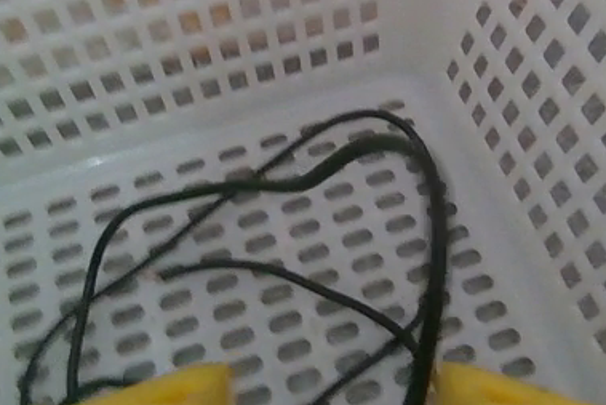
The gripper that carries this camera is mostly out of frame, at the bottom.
The white basket located at [77, 18] - right of the hand or not?
Options: No | Yes
-> No
if the hand moves 11 inches straight ahead, does it still fall short of the white basket located at [77, 18]
Options: No | Yes
-> No
